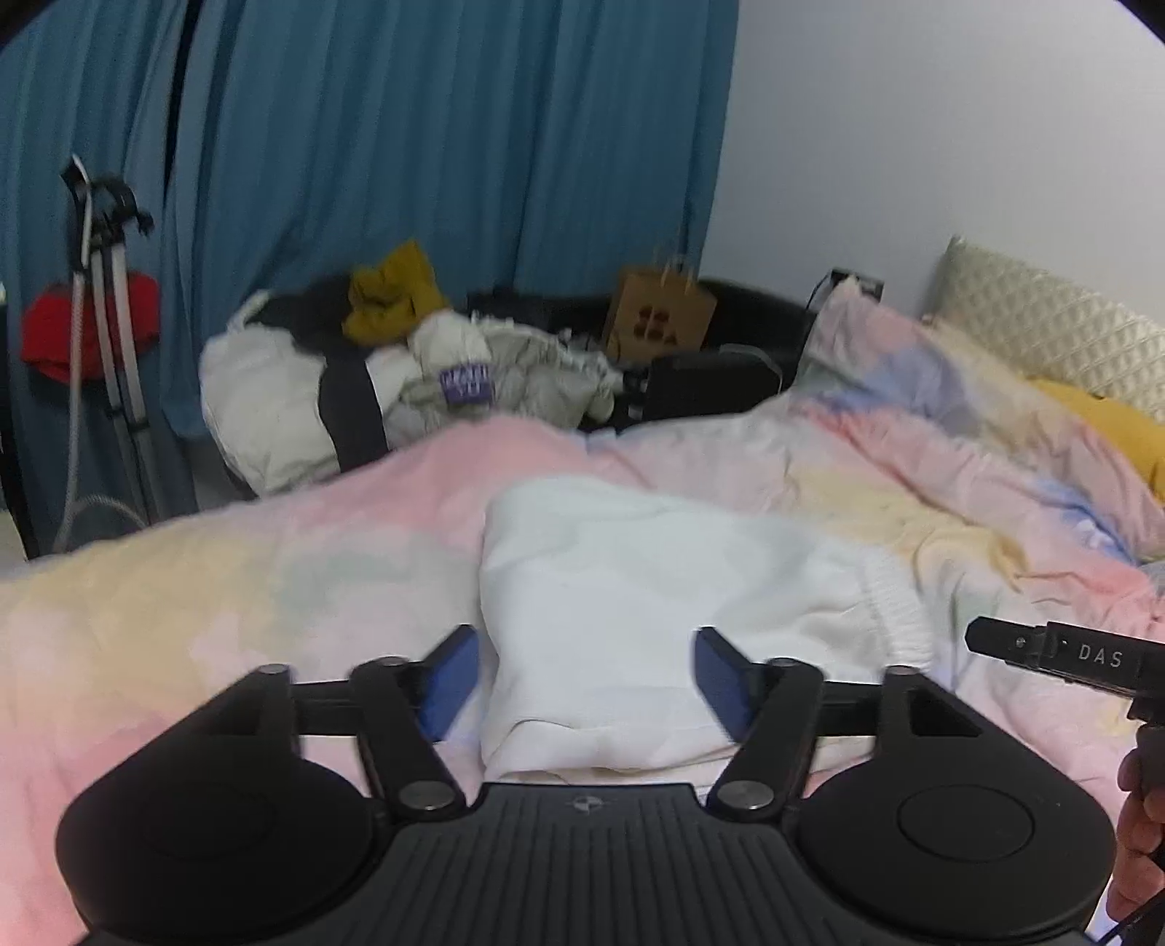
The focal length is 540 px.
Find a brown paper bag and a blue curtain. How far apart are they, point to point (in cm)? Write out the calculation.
Brown paper bag: at (659, 313), depth ≈ 157.8 cm
Blue curtain: at (400, 146), depth ≈ 114.7 cm
Gap in the image plane ≈ 80.7 cm
Depth gap = 157.8 - 114.7 = 43.1 cm
Distance = √(gap in the image plane² + depth gap²) = √(80.7² + 43.1²) = 91.5 cm
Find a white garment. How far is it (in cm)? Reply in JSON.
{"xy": [655, 605], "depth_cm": 37.2}
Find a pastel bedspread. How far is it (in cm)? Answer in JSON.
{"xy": [218, 583], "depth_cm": 39.2}
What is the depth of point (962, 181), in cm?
99.3
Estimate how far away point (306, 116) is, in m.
0.950
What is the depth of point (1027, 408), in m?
0.723
